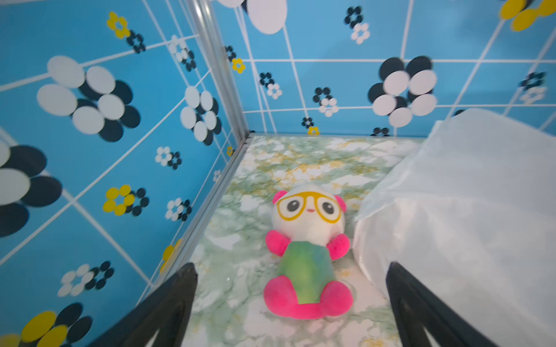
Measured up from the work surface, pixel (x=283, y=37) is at 9.2 inches.
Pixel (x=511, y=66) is 5.8 inches above the work surface.
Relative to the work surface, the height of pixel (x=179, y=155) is 3.9 inches.
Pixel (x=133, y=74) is 10.1 inches above the work surface.
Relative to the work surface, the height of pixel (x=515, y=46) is 7.2 inches.
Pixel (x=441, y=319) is 10.3 inches above the work surface.
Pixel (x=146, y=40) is 11.5 inches above the work surface.
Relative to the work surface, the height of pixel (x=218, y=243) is 0.0 inches.
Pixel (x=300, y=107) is 2.6 inches above the work surface.
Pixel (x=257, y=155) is 0.0 inches above the work surface.
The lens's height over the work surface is 13.5 inches.
